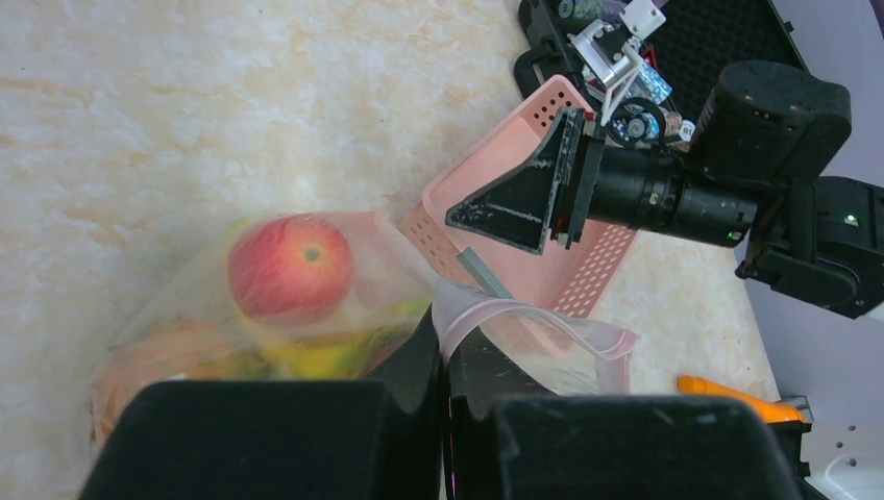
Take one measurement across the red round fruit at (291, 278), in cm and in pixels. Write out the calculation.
True span ≈ 6.9 cm
Opposite edges: (281, 217), (299, 323)
Span in pixels = √((299 − 281)² + (323 − 217)²) = 108 px
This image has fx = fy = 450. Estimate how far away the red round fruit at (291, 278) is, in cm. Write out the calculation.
Depth = focal length × true span ÷ span in pixels = 450 × 6.9 ÷ 108 = 28.8 cm
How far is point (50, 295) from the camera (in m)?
0.32
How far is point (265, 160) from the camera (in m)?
0.43
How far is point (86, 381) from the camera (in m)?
0.32
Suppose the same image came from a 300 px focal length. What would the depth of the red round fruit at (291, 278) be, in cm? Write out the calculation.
Depth = focal length × true span ÷ span in pixels = 300 × 6.9 ÷ 108 = 19.2 cm
